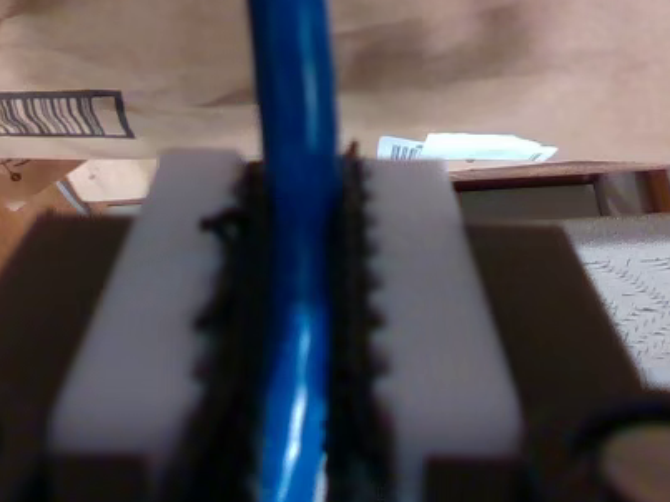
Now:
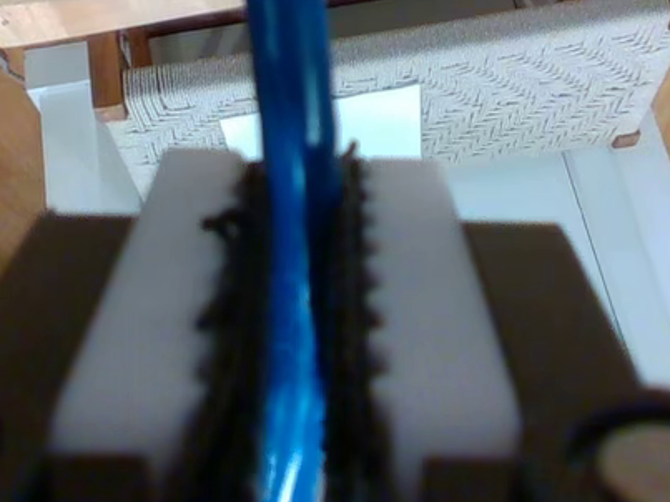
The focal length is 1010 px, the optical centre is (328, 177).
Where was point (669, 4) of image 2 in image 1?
out of view
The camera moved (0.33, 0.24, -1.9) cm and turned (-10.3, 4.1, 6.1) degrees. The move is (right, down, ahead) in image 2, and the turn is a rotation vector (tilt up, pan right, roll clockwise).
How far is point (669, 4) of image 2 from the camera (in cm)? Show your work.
In image 1: out of view, so can't triangulate
Depth ~ 125.1 cm
